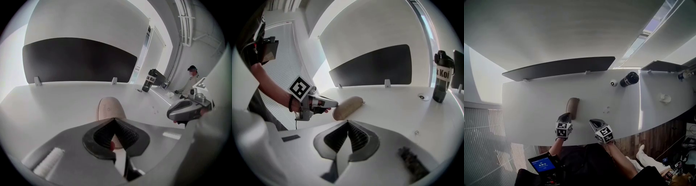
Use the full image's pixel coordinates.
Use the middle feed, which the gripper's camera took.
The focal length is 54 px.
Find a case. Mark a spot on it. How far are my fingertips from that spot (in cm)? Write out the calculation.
Where the fingertips would meet: pixel (345, 118), depth ≈ 10.7 cm
Case: pixel (348, 107), depth ≈ 23.8 cm
Ahead = object depth − fingertip depth = 23.8 − 10.7 = 13.1 cm
Right of the fingertips ≈ 0.5 cm
Down from the fingertips ≈ 1.0 cm
Straight-line distance = √(ahead² + right² + down²) = √(13.1² + 0.5² + 1.0²) = 13.1 cm
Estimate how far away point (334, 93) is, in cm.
61.1
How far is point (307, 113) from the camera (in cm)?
16.4
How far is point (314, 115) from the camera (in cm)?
34.8
